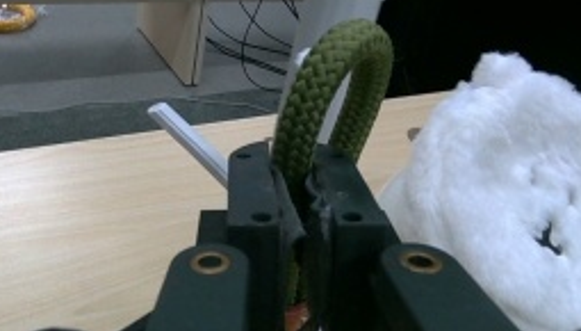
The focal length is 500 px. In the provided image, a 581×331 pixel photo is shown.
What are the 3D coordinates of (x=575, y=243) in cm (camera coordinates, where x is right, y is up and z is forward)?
(13.7, -3.7, 25.2)

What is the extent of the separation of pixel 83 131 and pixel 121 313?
4.245ft

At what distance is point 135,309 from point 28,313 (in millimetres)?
58

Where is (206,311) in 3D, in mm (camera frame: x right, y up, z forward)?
(-10, -18, 61)

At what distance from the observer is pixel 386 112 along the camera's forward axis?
56.5 cm

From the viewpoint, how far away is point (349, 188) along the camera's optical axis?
0.094 m

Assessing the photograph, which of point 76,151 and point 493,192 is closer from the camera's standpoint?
point 493,192

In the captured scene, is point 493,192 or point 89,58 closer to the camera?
point 493,192

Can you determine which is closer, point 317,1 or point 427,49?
point 317,1

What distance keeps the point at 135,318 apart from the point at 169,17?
170.7 cm

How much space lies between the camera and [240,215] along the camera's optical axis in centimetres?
8.2

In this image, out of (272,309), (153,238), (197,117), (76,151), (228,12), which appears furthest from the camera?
(228,12)

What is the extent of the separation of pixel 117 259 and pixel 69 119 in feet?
4.287

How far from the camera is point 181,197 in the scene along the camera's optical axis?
14.59 inches

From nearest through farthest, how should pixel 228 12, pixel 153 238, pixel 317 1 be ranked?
pixel 317 1, pixel 153 238, pixel 228 12

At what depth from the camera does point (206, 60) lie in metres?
1.964

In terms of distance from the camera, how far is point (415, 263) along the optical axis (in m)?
0.077

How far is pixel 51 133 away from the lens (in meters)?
1.395

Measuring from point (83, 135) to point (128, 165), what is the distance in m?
1.154

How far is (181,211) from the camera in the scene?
359 millimetres

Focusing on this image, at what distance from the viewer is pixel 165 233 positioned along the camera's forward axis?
337mm

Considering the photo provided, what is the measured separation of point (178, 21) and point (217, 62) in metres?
0.265

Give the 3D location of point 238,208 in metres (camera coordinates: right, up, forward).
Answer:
(-0.009, -0.007, 0.084)
